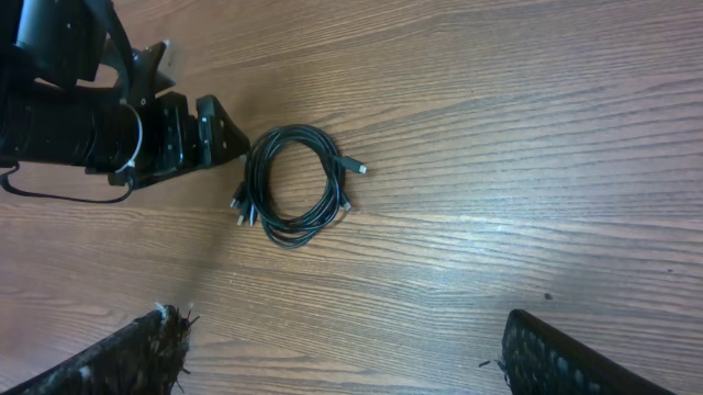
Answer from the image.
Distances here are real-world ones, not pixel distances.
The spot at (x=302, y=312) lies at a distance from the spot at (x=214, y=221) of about 18.1 centimetres.
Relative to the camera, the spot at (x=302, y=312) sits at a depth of 41.0 centimetres.
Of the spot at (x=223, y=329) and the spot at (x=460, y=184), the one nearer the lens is the spot at (x=460, y=184).
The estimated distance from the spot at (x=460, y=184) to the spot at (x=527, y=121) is 8.6 centimetres.
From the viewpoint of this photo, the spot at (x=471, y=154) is 35.6 centimetres away.
